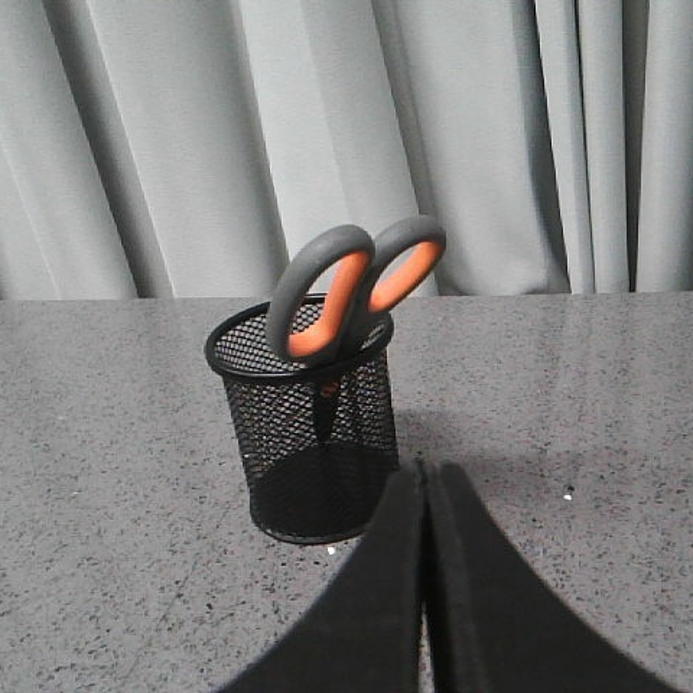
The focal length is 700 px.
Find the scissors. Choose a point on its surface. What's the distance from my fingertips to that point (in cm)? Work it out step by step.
Where the fingertips would meet: at (432, 523), depth ≈ 11.7 cm
Scissors: at (360, 296), depth ≈ 27.6 cm
Forward = object depth - fingertip depth = 27.6 - 11.7 = 15.9 cm
Right of the fingertips ≈ -2.7 cm
Down from the fingertips ≈ -4.5 cm
Distance = √(forward² + right² + down²) = √(15.9² + (-2.7)² + (-4.5)²) = 16.7 cm
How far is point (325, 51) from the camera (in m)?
0.532
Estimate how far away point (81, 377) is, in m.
0.524
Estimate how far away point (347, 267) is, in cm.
25.8
